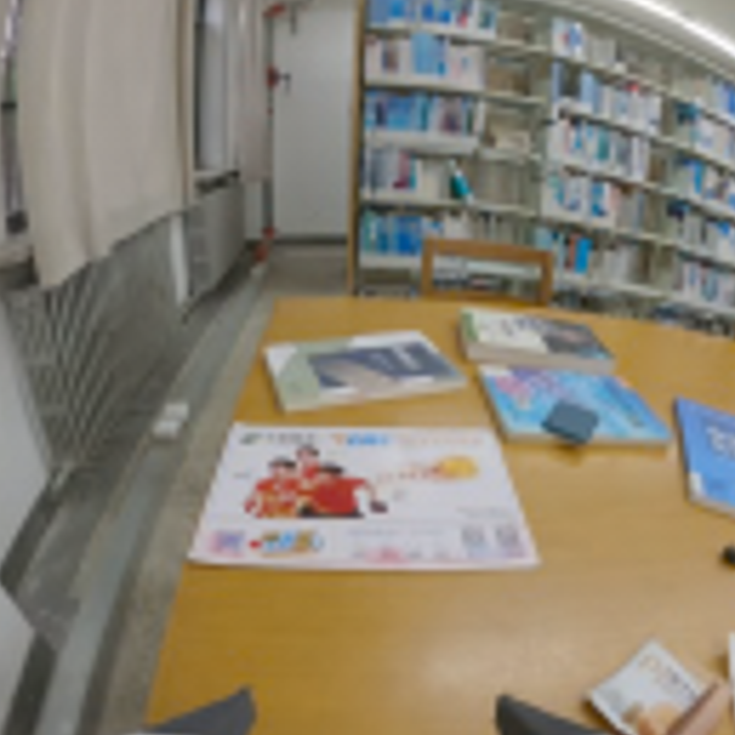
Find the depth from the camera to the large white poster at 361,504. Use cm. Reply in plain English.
The estimated depth of the large white poster at 361,504 from the camera is 48.2 centimeters.
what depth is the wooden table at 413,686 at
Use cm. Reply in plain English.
The wooden table at 413,686 appears at a camera distance of 30.0 centimeters.
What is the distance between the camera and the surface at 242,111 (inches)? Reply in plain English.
The camera is separated from the surface at 242,111 by 142.7 inches.
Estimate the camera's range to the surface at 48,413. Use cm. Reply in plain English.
From the lens, the surface at 48,413 is about 141.3 centimeters away.
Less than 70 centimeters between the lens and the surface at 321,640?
Yes.
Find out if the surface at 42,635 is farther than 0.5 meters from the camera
Yes.
